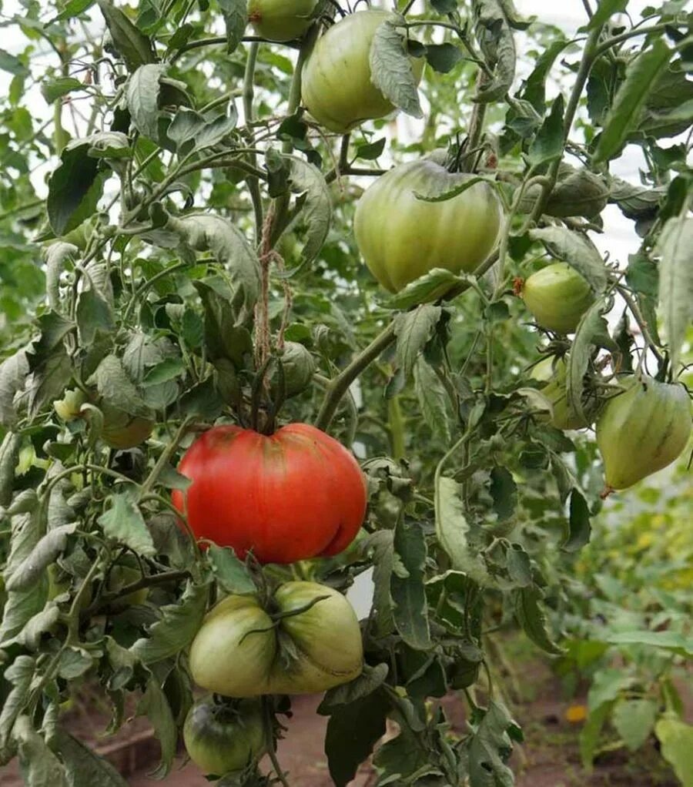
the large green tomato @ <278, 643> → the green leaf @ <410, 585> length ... 8 cm
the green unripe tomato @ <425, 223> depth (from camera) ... 77 cm
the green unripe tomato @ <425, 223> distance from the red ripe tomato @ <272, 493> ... 17 cm
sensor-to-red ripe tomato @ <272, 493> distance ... 77 cm
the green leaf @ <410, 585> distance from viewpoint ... 79 cm
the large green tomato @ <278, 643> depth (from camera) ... 78 cm
